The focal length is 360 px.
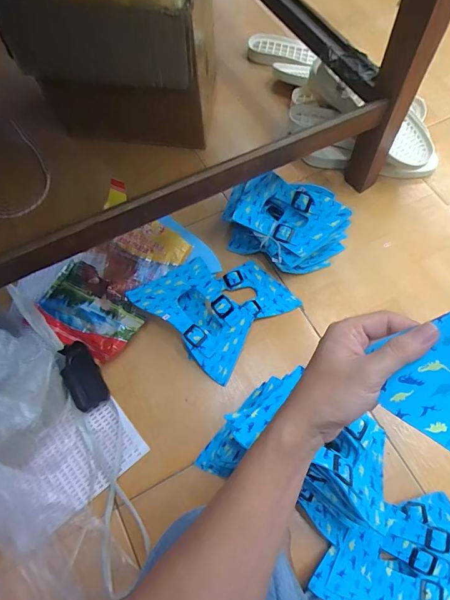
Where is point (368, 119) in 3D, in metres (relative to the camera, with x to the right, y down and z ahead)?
(0.233, -0.289, 0.588)

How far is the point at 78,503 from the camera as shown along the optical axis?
497 mm

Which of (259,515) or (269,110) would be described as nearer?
(259,515)

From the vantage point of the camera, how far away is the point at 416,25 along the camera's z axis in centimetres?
49.3

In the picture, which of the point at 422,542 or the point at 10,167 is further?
the point at 10,167

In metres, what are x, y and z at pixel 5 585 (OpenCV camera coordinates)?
(-0.290, 0.379, 0.460)

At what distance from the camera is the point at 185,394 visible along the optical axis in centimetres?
57.1

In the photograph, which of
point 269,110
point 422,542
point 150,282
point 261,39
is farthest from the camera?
point 261,39

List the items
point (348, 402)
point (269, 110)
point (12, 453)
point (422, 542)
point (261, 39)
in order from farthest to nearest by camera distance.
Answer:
point (261, 39) → point (269, 110) → point (12, 453) → point (422, 542) → point (348, 402)

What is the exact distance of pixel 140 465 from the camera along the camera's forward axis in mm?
530

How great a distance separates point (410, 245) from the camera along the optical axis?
694 millimetres

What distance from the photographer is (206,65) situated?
731 mm

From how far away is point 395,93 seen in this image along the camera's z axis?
0.566 metres

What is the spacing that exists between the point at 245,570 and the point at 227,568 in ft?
0.046

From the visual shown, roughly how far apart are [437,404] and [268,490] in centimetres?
13.5

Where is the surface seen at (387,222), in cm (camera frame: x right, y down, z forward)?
(33.2, -15.5, 72.0)

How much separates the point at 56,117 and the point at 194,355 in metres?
0.584

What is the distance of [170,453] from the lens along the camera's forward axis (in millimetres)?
537

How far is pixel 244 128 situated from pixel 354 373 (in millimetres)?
739

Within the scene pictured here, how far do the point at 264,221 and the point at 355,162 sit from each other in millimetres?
246

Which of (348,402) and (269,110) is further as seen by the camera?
(269,110)

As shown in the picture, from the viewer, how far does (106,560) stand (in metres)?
0.467

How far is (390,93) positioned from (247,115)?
36.6 cm
